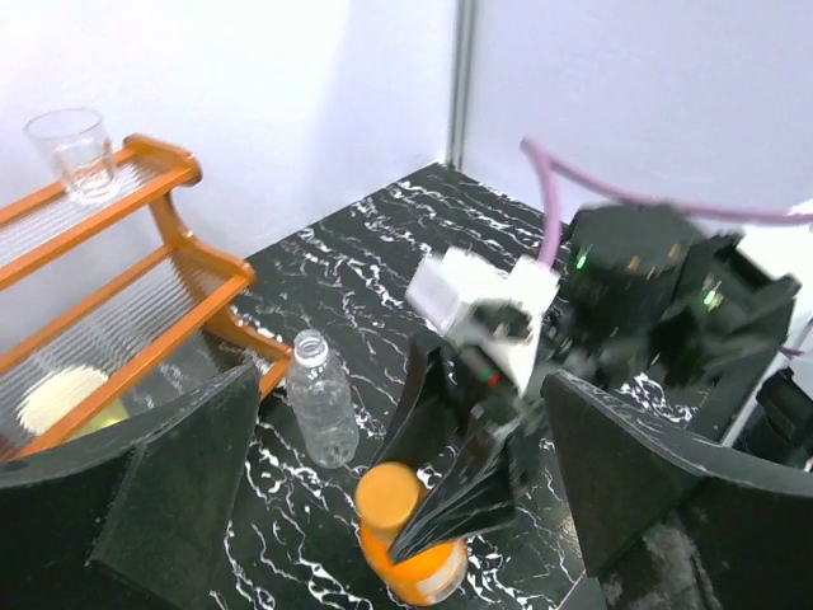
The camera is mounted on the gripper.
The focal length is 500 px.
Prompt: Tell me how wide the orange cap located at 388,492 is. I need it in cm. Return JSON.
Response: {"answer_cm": 3.7}

